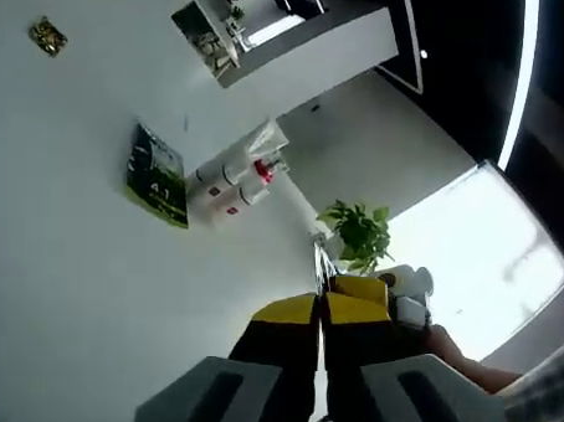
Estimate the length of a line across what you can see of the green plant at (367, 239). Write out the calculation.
Physical span ≈ 29.4 cm
Endpoints: (348, 205), (378, 259)
Apparent span = √((378 - 348)² + (259 - 205)²) = 62 px
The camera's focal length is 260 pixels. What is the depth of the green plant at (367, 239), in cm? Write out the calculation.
Distance from the camera = focal length · physical span / apparent span = 260 · 29.4 / 62 = 123.3 cm
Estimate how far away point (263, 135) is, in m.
0.391
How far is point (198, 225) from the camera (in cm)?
37.7
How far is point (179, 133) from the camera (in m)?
0.465
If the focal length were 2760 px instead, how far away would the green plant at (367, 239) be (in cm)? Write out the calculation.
Distance from the camera = focal length · physical span / apparent span = 2760 · 29.4 / 62 = 1308.8 cm
